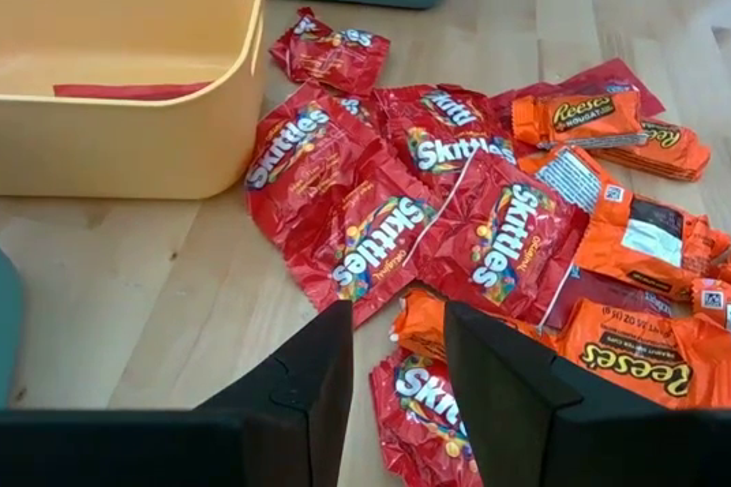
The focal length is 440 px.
moving the gripper 6 inches forward: do the fingertips end up past the yellow bin at (17, 141)? Answer yes or no.
yes
To place the yellow bin at (17, 141) at the red candy packet at (420, 426), which direction across the image would it travel, left or right?
right
With the red candy packet at (420, 426) as the fixed target, is the yellow bin at (17, 141) moved down or up in the image?
down
